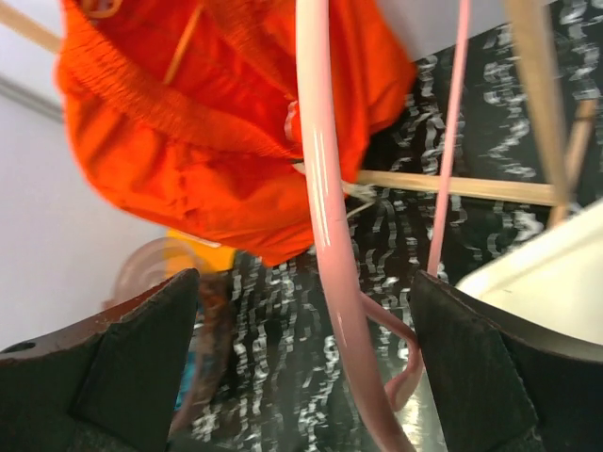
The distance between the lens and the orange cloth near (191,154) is 41.8 centimeters.
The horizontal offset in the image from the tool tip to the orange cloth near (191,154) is 12.6 centimeters left.
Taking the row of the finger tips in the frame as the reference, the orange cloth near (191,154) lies above it.
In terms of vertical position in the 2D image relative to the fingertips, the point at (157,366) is further down.
